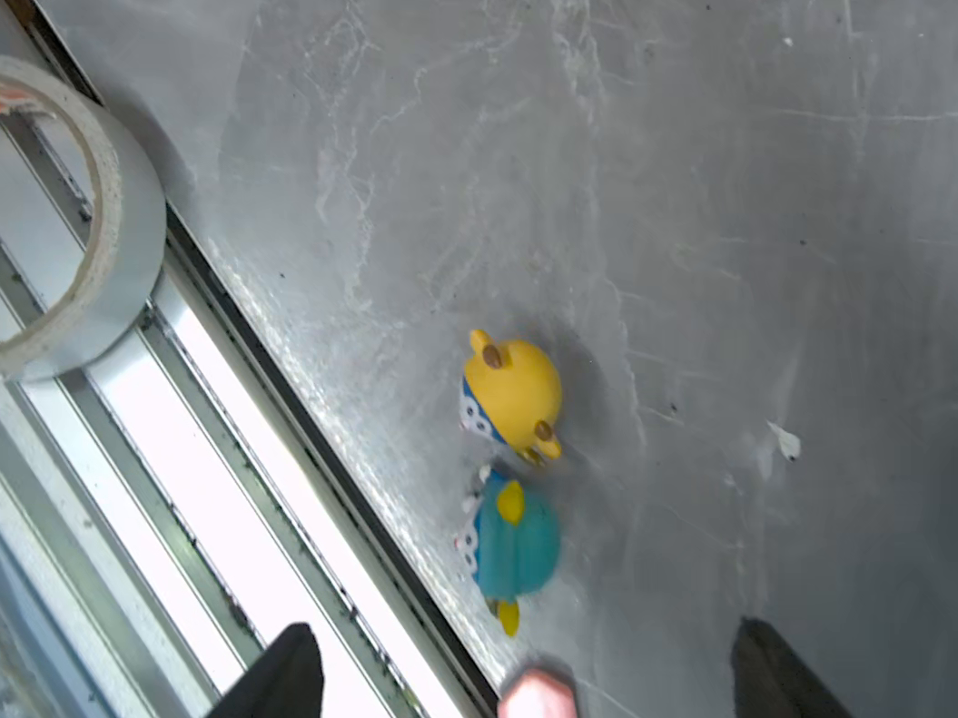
Tell me how far the end effector's fingertips are from the teal-hatted figurine @ (x=506, y=546). Tell me briefly.

I'd put it at 2.5 inches.

Distance-wise, which is closer to the fingertips: the yellow-hatted figurine @ (x=512, y=392) or the pink utility knife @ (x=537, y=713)? Tell me briefly.

Pretty sure it's the yellow-hatted figurine.

